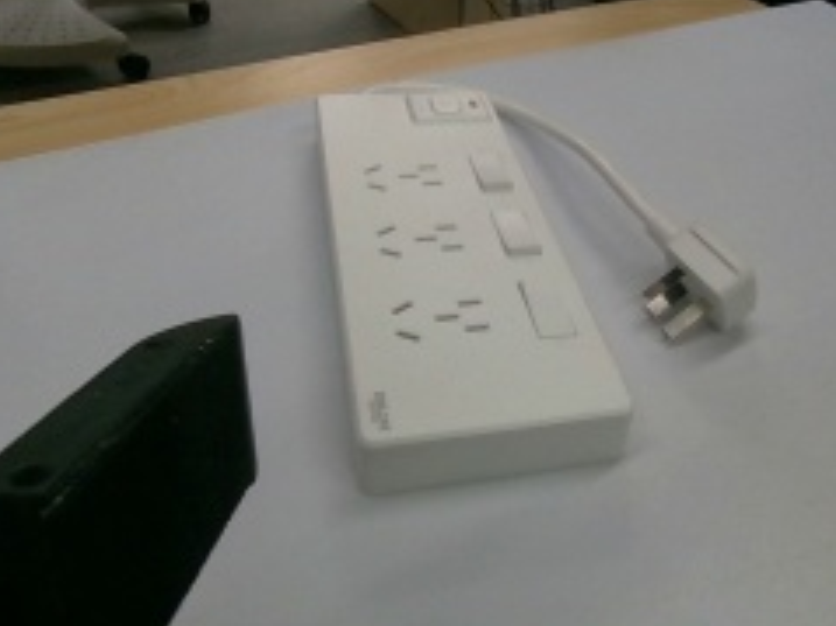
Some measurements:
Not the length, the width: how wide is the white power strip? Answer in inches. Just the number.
3.3

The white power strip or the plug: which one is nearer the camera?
white power strip

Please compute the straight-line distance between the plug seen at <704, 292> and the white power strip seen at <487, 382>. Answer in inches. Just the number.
3.9

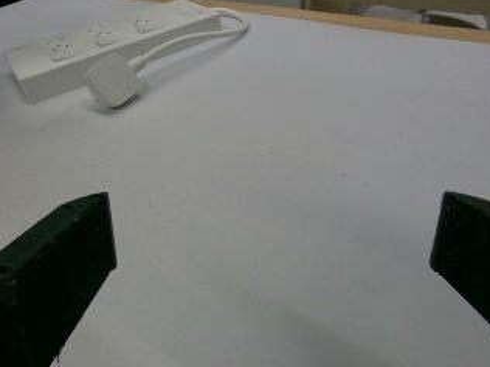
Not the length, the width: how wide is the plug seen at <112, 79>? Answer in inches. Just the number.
1.5

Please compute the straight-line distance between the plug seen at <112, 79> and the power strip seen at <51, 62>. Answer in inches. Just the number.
3.2

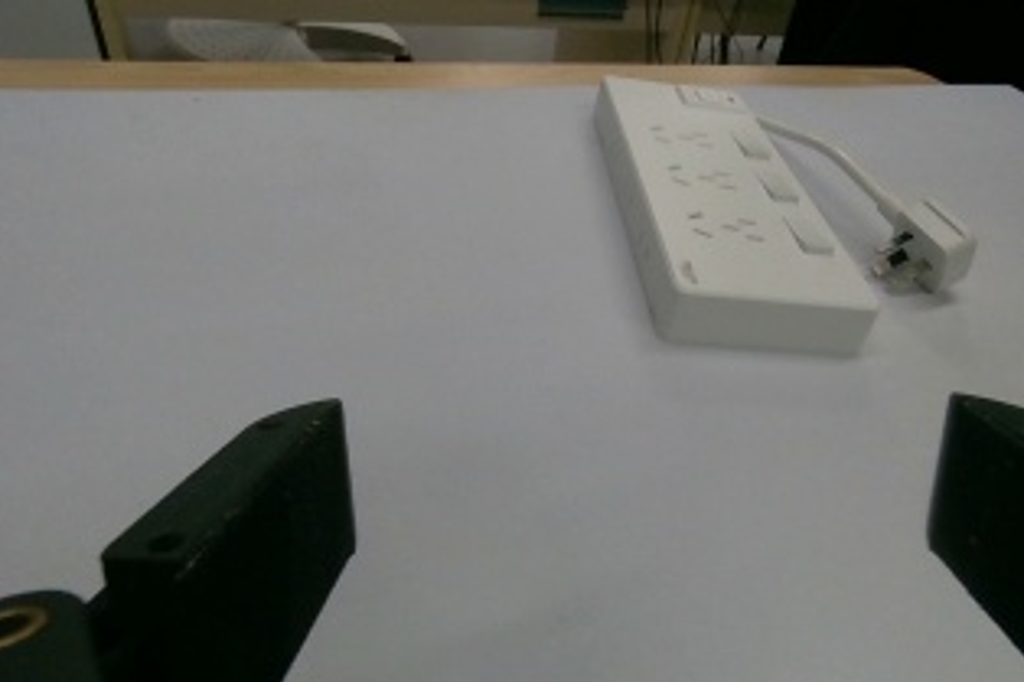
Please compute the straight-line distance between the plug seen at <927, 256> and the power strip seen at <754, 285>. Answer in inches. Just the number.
4.3

